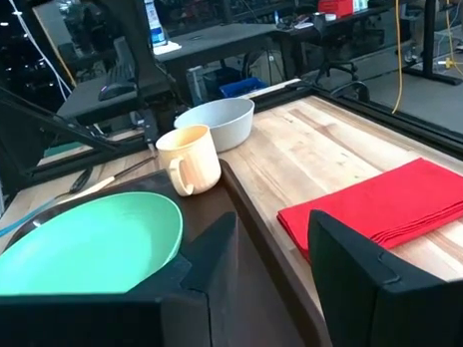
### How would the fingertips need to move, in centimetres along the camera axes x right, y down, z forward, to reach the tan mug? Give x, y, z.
(-8.6, -3.4, 36.6)

